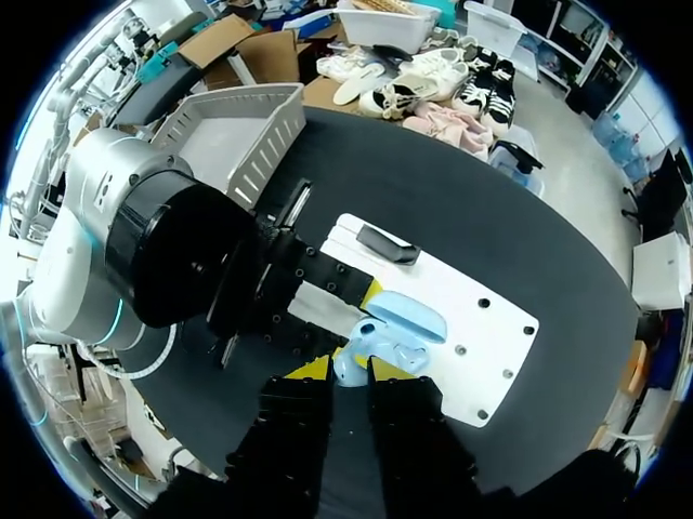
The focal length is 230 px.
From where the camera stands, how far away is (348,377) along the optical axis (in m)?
0.11

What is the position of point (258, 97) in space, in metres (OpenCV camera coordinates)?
(-0.159, -0.298, 0.282)

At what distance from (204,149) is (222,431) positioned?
1.731 ft

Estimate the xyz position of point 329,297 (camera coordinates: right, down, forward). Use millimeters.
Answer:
(-25, 30, 260)

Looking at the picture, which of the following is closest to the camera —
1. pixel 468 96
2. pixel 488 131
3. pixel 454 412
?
pixel 454 412

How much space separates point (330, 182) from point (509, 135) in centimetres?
146.6

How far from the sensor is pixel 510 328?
22.5 cm

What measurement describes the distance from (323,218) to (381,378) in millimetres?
232

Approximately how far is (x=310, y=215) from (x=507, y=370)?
323 mm

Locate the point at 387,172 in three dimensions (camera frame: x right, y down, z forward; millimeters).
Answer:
(48, -134, 284)

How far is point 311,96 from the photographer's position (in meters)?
0.63

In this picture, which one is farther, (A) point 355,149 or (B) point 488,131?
(B) point 488,131

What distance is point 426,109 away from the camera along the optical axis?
0.51 m

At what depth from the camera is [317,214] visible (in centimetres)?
28.7

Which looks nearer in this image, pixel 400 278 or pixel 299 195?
pixel 299 195

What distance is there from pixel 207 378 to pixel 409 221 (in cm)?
37.3

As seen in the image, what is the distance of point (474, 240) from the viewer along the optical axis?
25.5 centimetres

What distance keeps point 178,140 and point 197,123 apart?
0.06 m

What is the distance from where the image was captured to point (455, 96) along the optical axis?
1.743 feet

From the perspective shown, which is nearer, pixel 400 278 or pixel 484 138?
pixel 400 278

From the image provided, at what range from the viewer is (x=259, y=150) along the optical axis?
24.9 cm

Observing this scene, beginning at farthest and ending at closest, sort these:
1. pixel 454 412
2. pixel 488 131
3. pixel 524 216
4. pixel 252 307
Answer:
1. pixel 488 131
2. pixel 524 216
3. pixel 454 412
4. pixel 252 307

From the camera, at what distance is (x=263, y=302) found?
129 millimetres
